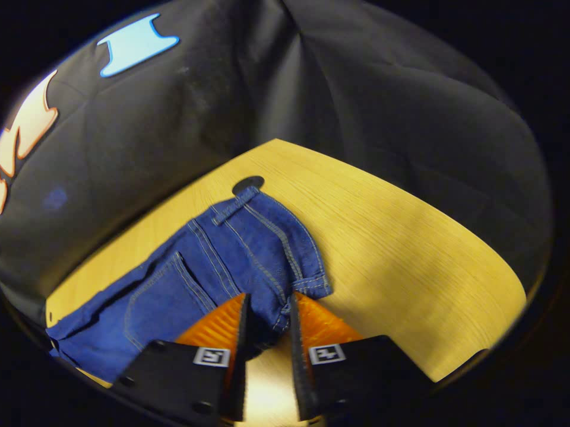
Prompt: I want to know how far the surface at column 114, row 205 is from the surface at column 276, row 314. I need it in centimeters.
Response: 37.9cm

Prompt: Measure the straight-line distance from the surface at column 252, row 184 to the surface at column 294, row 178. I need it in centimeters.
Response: 7.0cm

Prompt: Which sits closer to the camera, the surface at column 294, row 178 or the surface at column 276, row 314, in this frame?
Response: The surface at column 276, row 314

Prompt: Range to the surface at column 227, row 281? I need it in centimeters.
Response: 17.0cm

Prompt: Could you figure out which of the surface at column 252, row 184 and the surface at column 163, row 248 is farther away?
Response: The surface at column 252, row 184

